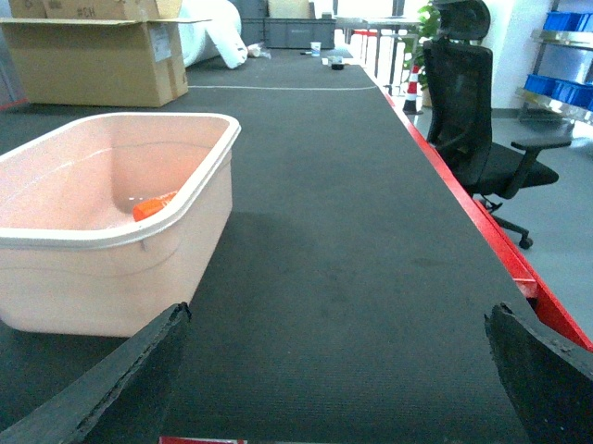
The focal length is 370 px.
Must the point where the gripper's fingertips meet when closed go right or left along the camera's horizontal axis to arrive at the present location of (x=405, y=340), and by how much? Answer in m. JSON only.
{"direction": "right", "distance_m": 0.095}

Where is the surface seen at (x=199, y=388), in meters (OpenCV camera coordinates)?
(-0.093, 0.143, 0.337)

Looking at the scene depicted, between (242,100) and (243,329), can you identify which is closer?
(243,329)

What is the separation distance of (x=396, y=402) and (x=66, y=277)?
0.984ft

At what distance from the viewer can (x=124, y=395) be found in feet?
0.243

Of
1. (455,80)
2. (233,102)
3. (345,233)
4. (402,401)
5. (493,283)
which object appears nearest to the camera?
(402,401)

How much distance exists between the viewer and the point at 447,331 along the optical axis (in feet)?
1.285

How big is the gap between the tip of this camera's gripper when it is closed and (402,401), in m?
0.271

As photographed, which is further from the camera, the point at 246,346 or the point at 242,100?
the point at 242,100

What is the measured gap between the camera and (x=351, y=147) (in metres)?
0.889

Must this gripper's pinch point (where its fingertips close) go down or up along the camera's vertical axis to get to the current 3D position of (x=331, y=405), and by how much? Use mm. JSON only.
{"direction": "down", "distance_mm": 129}

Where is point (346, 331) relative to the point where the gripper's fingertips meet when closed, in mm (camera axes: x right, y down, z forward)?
(36, 82, 290)

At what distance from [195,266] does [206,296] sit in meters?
0.043

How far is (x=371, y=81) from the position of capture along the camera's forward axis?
1631mm

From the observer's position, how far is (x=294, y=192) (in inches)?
26.63

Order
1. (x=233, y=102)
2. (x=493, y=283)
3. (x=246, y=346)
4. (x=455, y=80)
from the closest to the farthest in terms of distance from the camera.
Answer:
(x=246, y=346) < (x=493, y=283) < (x=233, y=102) < (x=455, y=80)

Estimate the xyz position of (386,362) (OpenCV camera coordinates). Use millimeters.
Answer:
(81, 126, 360)

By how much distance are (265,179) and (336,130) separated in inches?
14.42

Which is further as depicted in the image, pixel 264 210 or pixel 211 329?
pixel 264 210

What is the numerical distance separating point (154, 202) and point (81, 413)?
515 millimetres

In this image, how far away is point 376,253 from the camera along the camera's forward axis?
510 millimetres

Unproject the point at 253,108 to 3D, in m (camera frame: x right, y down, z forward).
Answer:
(-0.160, -0.396, 1.200)

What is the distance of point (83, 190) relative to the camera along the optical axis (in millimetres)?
519

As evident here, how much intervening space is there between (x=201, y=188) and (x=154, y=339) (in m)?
0.283

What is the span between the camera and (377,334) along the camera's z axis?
15.25 inches

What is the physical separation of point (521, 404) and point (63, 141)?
559 millimetres

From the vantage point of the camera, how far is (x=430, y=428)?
31.0 centimetres
